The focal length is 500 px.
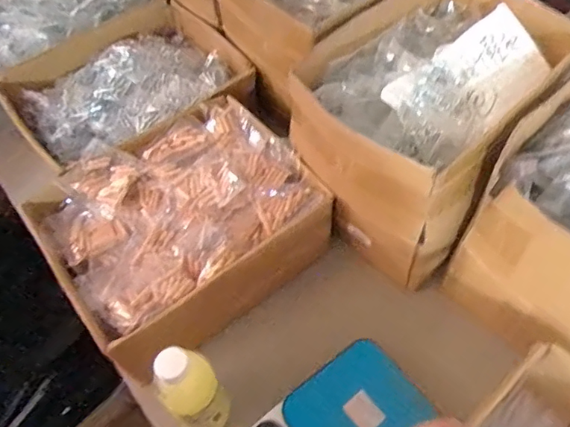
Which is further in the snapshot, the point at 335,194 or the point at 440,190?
the point at 335,194

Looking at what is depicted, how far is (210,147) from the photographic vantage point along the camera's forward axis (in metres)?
0.666

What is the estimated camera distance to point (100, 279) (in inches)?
23.42

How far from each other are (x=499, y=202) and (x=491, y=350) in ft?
0.821

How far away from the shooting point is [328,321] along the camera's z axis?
2.203 ft

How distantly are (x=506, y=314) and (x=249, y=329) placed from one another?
0.320 meters

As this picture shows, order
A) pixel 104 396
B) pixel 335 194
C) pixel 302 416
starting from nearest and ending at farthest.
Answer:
1. pixel 302 416
2. pixel 335 194
3. pixel 104 396

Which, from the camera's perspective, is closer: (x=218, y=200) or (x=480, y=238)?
(x=480, y=238)

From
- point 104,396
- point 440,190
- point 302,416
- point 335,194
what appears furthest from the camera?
point 104,396

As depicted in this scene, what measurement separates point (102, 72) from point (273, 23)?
0.965 ft

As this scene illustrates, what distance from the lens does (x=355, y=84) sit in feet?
2.022

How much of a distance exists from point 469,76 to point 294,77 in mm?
220

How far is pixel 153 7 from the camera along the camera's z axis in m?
0.921

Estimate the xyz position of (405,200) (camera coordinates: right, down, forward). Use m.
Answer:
(0.149, -0.017, 0.610)

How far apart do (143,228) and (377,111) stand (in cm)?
32.1

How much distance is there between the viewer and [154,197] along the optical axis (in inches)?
25.32

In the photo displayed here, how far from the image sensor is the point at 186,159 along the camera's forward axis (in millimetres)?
650

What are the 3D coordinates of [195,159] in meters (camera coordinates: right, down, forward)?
(-0.113, -0.068, 0.644)

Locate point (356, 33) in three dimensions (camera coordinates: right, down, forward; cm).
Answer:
(10.0, -25.0, 68.8)

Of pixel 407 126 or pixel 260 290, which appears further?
pixel 260 290

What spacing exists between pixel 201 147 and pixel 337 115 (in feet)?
0.598

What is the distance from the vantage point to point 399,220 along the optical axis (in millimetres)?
623

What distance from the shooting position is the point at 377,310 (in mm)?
664
